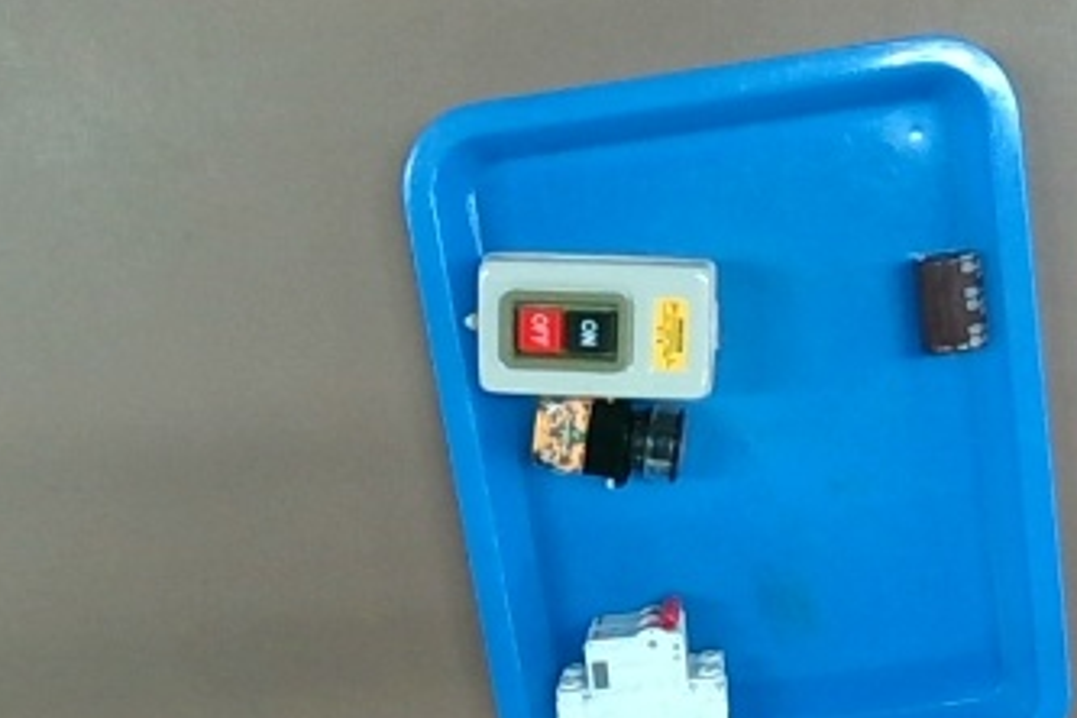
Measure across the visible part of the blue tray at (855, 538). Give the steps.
Actual size ≈ 26.2 cm
Edges: (453, 474), (1042, 392)
Size in pixels = sqrt((1042 - 453)^2 + (474 - 392)^2) = 595 px
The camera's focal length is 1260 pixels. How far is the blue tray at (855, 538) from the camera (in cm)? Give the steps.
Depth = focal length * actual size / size in pixels = 1260 * 26.2 / 595 = 55.5 cm
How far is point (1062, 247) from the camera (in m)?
0.562
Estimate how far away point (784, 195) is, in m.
0.559
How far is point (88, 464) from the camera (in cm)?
59.2
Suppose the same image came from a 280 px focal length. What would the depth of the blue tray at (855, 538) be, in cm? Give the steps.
Depth = focal length * actual size / size in pixels = 280 * 26.2 / 595 = 12.3 cm
